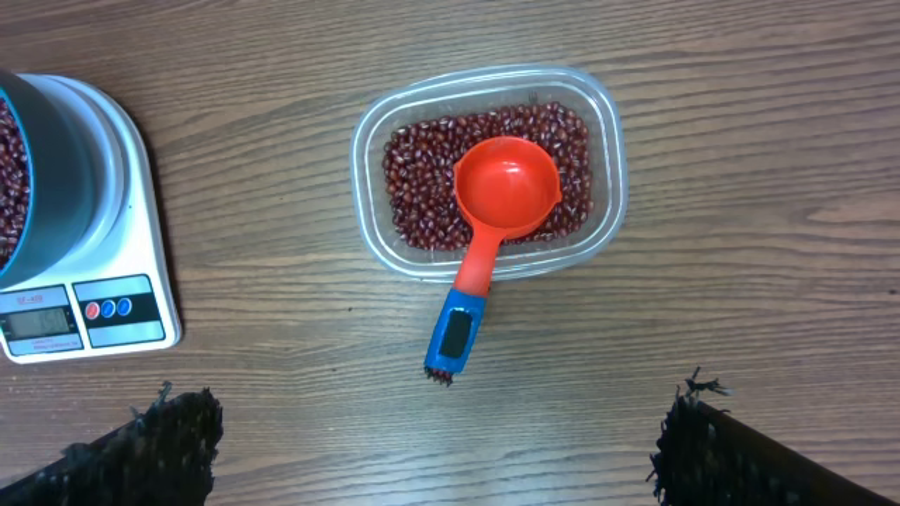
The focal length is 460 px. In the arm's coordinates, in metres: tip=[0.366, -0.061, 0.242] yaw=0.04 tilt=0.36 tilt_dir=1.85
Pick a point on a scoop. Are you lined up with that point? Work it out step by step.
Scoop: at (508, 176)
Where the gripper would land: (474, 289)
Error right in the image ≈ 0.020 m
Error up in the image ≈ 0.066 m
Image right, in the arm's axes = (cos(yaw), sin(yaw)) = (cos(0.04), sin(0.04)) = (0.999, 0.040)
Image up, in the arm's axes = (-sin(yaw), cos(yaw)) = (-0.040, 0.999)
Move = error right × image right + error up × image up = 0.020 × (0.999, 0.040) + 0.066 × (-0.040, 0.999) = (0.017, 0.067) m
New position = tip + move = (0.366, -0.061) + (0.017, 0.067) = (0.383, 0.006) m
Distance to move = √(0.017² + 0.067²) = 0.069 m
Lined up (within 0.02 m)? 0.069 ≥ 0.02, so no
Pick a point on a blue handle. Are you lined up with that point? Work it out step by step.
Blue handle: at (454, 335)
Where the gripper would land: (474, 289)
Error right in the image ≈ -0.010 m
Error up in the image ≈ -0.025 m
Image right, in the arm's axes = (cos(yaw), sin(yaw)) = (cos(0.04), sin(0.04)) = (0.999, 0.040)
Image up, in the arm's axes = (-sin(yaw), cos(yaw)) = (-0.040, 0.999)
Move = error right × image right + error up × image up = -0.010 × (0.999, 0.040) + (-0.025) × (-0.040, 0.999) = (-0.009, -0.025) m
New position = tip + move = (0.366, -0.061) + (-0.009, -0.025) = (0.357, -0.086) m
Distance to move = √((-0.009)² + (-0.025)²) = 0.027 m
Lined up (within 0.02 m)? 0.027 ≥ 0.02, so no
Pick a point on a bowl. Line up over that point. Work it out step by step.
Bowl: at (476, 90)
Where the gripper would land: (474, 289)
Error right in the image ≈ 0.000 m
Error up in the image ≈ 0.115 m
Image right, in the arm's axes = (cos(yaw), sin(yaw)) = (cos(0.04), sin(0.04)) = (0.999, 0.040)
Image up, in the arm's axes = (-sin(yaw), cos(yaw)) = (-0.040, 0.999)
Move = error right × image right + error up × image up = 0.000 × (0.999, 0.040) + 0.115 × (-0.040, 0.999) = (-0.005, 0.115) m
New position = tip + move = (0.366, -0.061) + (-0.005, 0.115) = (0.361, 0.054) m
Distance to move = √((-0.005)² + 0.115²) = 0.115 m
Already lined up (within 0.02 m)? 0.115 ≥ 0.02, so no
